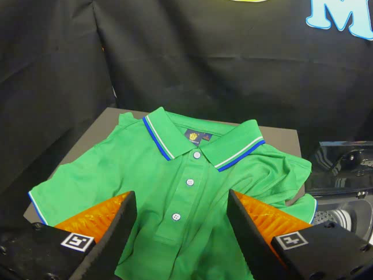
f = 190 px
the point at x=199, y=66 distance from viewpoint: 75 centimetres
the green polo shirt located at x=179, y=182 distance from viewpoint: 23 centimetres
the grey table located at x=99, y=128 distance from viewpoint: 35 centimetres
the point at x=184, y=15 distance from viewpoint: 58 centimetres
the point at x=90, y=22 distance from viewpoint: 56 centimetres
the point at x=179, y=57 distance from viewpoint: 72 centimetres
